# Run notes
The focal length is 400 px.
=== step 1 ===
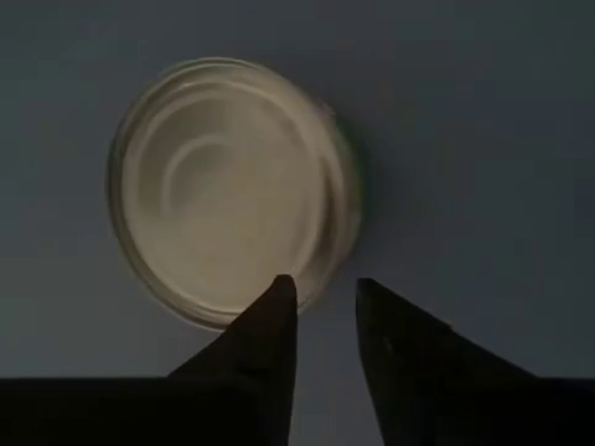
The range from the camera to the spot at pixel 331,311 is 15.5 centimeters.
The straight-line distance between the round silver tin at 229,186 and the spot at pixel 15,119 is 13.5 centimeters.
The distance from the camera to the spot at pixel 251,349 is 6.5 centimeters.
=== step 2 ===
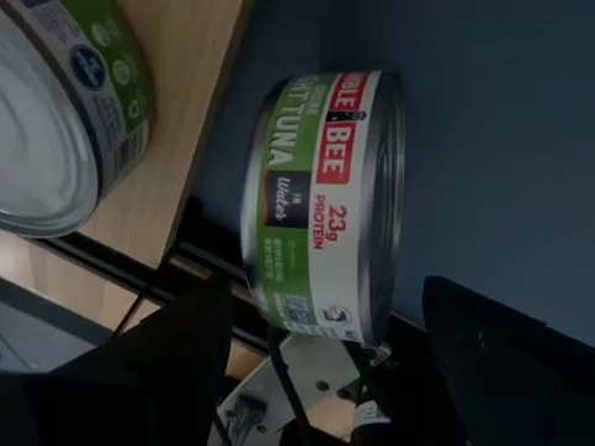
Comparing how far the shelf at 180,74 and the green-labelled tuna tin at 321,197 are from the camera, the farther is the shelf.
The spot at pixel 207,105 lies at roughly 12.2 centimeters from the camera.
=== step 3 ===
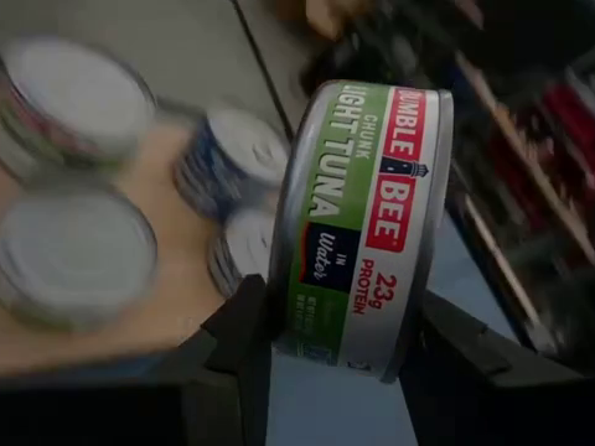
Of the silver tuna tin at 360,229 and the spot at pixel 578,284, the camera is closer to the silver tuna tin at 360,229.
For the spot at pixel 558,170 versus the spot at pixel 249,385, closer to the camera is the spot at pixel 249,385.
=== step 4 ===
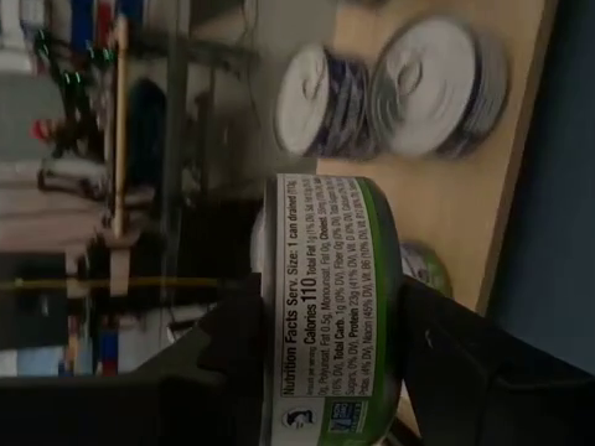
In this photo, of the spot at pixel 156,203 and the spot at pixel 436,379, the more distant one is the spot at pixel 156,203.
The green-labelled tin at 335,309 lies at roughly 9.0 centimeters from the camera.
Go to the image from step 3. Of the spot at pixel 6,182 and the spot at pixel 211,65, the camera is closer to the spot at pixel 6,182.
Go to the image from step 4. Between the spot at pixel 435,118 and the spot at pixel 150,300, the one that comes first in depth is the spot at pixel 435,118.
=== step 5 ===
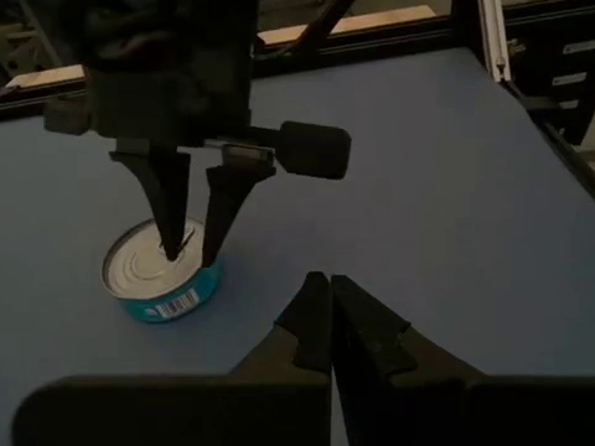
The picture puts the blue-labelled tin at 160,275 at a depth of 29.4 centimeters.
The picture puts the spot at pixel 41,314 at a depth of 32.8 centimeters.
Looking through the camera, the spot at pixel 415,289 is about 29.2 centimeters away.
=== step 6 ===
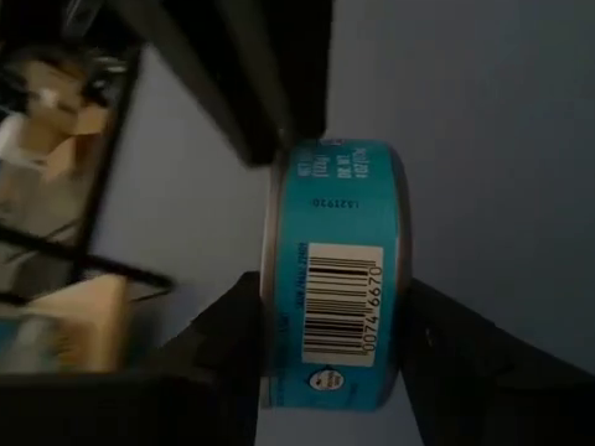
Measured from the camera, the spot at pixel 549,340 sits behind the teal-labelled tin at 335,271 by 5.9 centimeters.
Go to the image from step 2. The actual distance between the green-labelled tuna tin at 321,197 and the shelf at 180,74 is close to 5.8 centimeters.
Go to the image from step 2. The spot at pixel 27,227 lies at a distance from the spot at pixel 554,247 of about 20.6 centimeters.
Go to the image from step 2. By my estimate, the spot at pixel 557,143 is 14.5 centimeters from the camera.
